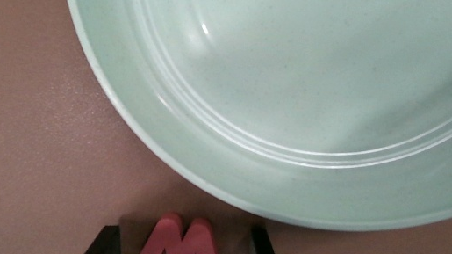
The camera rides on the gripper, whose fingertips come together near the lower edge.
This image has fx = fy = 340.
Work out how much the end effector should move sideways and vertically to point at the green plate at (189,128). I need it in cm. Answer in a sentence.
Go 0.3 cm right and 6.0 cm up.
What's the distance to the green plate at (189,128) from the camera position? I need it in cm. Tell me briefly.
Around 13.1 cm.
